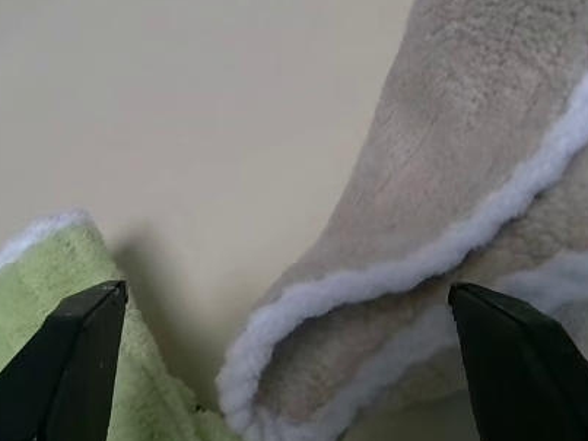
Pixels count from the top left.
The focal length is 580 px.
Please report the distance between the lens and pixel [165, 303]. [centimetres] The depth is 19.7 centimetres.
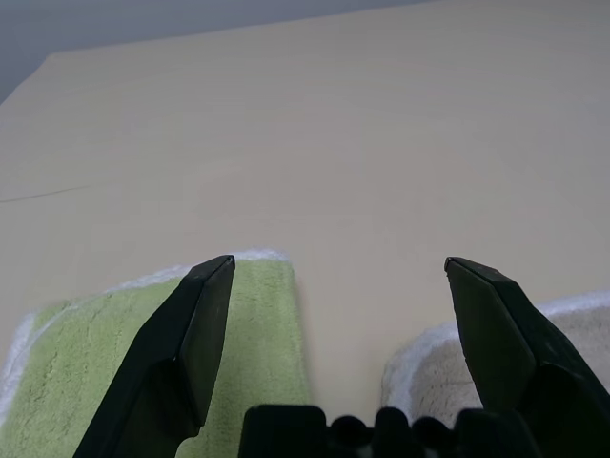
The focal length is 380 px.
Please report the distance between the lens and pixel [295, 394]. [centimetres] The depth is 15.1 centimetres.
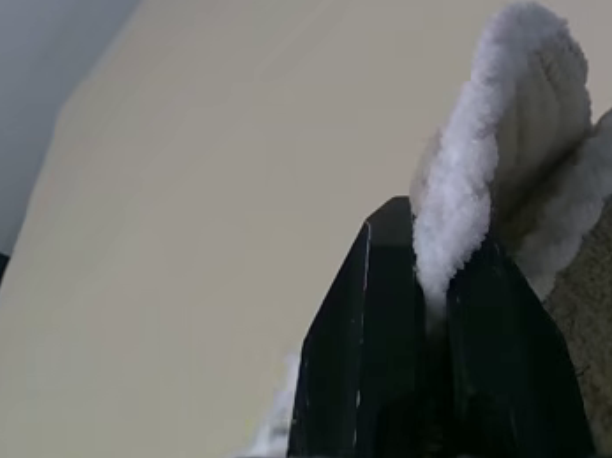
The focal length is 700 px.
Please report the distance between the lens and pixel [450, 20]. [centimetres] The depth is 32.7 centimetres.
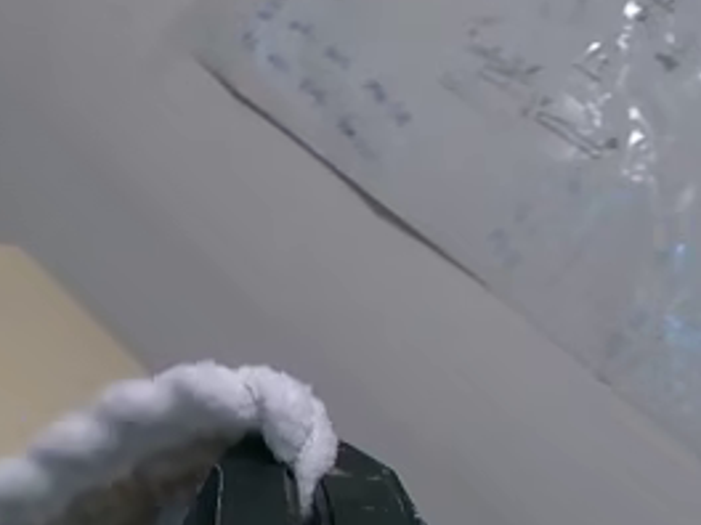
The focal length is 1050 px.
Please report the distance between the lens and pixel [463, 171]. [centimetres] The depth is 129.4 centimetres.
